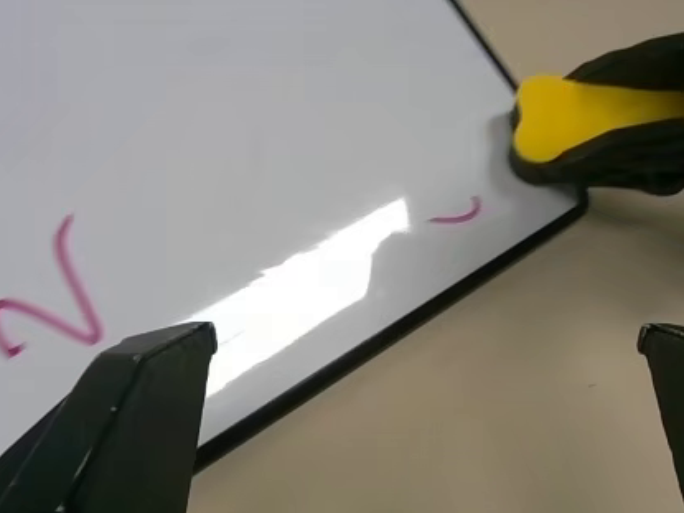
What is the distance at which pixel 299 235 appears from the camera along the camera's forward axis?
0.692 ft

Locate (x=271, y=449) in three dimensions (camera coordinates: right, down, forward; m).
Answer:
(-0.022, 0.060, 0.201)

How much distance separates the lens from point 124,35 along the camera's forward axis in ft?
0.680

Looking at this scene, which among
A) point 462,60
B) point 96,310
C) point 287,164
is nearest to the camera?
point 96,310

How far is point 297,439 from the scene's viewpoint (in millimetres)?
204

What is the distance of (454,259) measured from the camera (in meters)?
0.233

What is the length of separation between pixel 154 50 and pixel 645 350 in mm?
170

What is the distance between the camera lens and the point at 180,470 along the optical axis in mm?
86

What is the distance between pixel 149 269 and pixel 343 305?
6.0cm

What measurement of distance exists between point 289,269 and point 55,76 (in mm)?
87

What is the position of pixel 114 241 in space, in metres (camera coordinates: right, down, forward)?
(-0.063, -0.004, 0.185)

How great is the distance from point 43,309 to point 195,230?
0.153 ft

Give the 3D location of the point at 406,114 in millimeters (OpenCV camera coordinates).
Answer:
(24, -53, 246)

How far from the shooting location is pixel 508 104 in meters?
0.269

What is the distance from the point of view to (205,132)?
20.8 cm

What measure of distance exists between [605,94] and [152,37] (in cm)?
16.1

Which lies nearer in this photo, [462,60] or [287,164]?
[287,164]

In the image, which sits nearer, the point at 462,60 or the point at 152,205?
the point at 152,205

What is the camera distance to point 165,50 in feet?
0.694

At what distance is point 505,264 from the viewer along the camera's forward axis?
25.3 centimetres

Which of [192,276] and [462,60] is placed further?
[462,60]

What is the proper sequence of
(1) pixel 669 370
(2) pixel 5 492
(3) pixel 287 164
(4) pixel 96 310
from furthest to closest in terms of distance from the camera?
(3) pixel 287 164
(4) pixel 96 310
(1) pixel 669 370
(2) pixel 5 492

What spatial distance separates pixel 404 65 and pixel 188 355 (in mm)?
189
